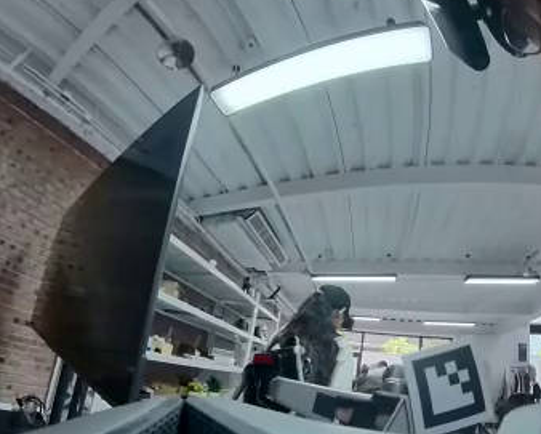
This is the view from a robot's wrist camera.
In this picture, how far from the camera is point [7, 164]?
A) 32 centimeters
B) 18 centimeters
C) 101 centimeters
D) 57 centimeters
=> C
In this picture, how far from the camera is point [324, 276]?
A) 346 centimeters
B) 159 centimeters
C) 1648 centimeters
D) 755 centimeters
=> A
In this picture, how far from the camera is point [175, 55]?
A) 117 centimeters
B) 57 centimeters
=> A
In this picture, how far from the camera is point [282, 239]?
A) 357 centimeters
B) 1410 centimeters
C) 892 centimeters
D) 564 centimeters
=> A
